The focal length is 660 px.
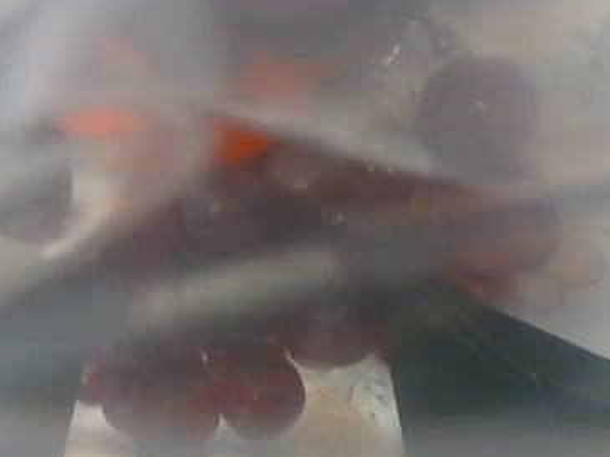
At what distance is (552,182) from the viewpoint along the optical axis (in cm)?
14.7

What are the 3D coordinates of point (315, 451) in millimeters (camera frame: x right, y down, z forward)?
(2, 63, 193)

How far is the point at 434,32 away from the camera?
0.147 metres

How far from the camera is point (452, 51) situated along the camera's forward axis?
5.81 inches

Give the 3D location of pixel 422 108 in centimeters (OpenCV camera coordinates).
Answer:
(2.6, -2.7, 14.8)

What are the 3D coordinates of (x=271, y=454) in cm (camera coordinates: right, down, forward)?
(-1.0, 6.7, 20.2)

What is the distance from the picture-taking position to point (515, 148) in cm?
14.7

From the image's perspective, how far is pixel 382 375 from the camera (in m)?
0.178

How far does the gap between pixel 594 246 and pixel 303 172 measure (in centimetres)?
6.3

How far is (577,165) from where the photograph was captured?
144 millimetres

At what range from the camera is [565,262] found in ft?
0.489

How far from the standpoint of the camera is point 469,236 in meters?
0.149

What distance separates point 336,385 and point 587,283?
0.071 meters

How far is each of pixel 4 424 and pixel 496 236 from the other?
105 millimetres

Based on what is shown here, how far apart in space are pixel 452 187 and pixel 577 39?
4.0 centimetres

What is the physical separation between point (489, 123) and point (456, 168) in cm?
1.2

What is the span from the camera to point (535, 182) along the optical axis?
147mm
